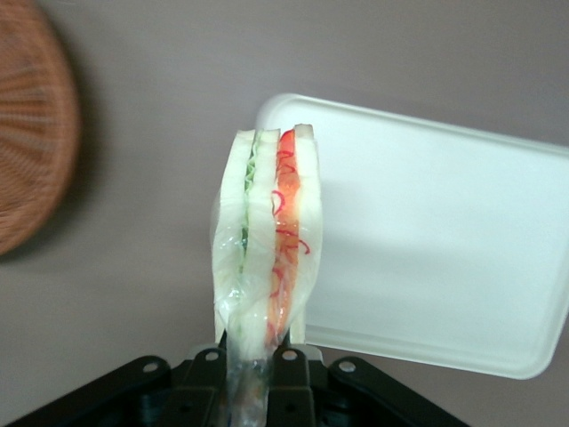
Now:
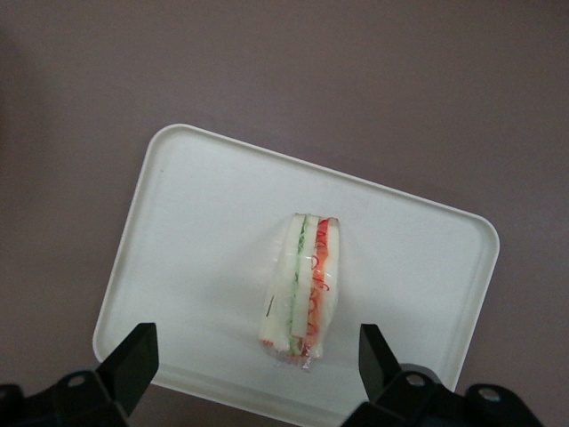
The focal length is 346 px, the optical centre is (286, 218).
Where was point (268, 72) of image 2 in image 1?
[369, 28]
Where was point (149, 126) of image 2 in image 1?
[255, 100]
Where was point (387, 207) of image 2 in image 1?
[496, 156]
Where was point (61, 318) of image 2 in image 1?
[194, 293]
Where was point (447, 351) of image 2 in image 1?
[557, 287]
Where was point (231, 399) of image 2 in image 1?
[357, 348]
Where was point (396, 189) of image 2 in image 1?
[505, 137]
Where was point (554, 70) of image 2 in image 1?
out of view
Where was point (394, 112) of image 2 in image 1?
[502, 56]
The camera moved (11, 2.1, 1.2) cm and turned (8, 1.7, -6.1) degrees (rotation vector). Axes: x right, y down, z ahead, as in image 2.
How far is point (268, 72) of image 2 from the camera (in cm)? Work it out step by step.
In image 1: (369, 28)
Lens distortion: small
With the camera's turn undone = (369, 28) rotated by (-8, -1.7, 6.1) degrees = (369, 96)
Disparity in x = 369 − 268 = 101 px
Pixels from centre = 369 − 286 = 83 px
Depth = (focal length × move right − pixels from centre × move ahead) ÷ disparity = (346 × 11 − 83 × 1.2) ÷ 101 = (3806 − 99.6) ÷ 101 = 3706.4 ÷ 101 = 36.7 cm
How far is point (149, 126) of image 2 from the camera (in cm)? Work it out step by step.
In image 1: (255, 100)
Lens distortion: small
With the camera's turn undone = (255, 100) rotated by (-8, -1.7, 6.1) degrees = (256, 148)
Disparity in x = 256 − 149 = 107 px
Pixels from centre = 256 − 286 = -30 px
Depth = (focal length × move right − pixels from centre × move ahead) ÷ disparity = (346 × 11 − (-30) × 1.2) ÷ 107 = (3806 − (-36)) ÷ 107 = 3842 ÷ 107 = 35.9 cm
